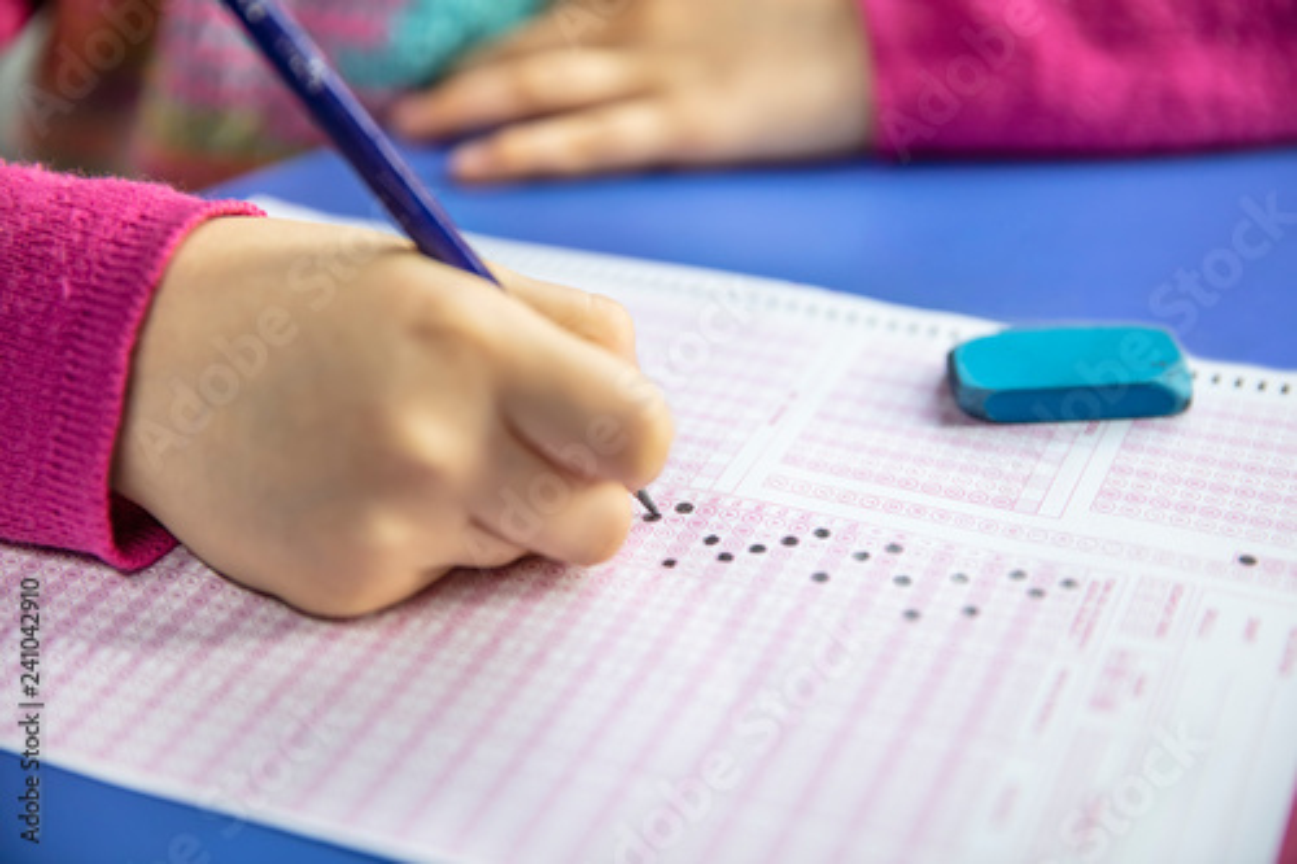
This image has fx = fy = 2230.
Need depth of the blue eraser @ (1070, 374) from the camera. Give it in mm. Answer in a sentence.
The camera is separated from the blue eraser @ (1070, 374) by 453 mm.

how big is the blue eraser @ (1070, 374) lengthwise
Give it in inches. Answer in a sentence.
The true length of the blue eraser @ (1070, 374), not its pixel size, is 2 in.

